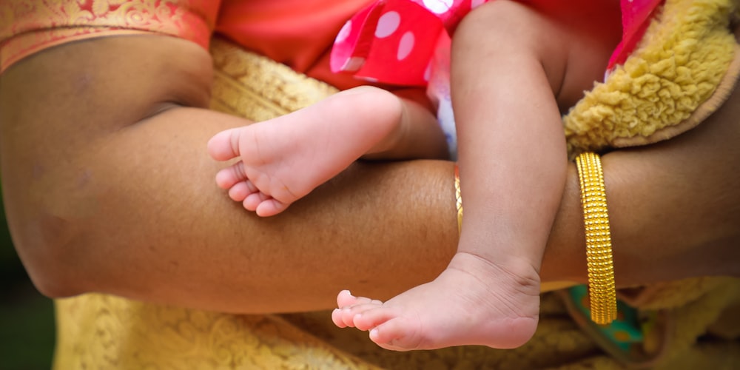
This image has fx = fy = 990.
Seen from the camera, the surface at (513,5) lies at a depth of 42.6 centimeters.
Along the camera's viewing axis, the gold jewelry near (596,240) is 40.1 centimeters out.
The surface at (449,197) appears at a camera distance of 41.3 centimeters.
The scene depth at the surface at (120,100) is 42.2 centimeters.
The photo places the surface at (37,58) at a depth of 42.2 centimeters.
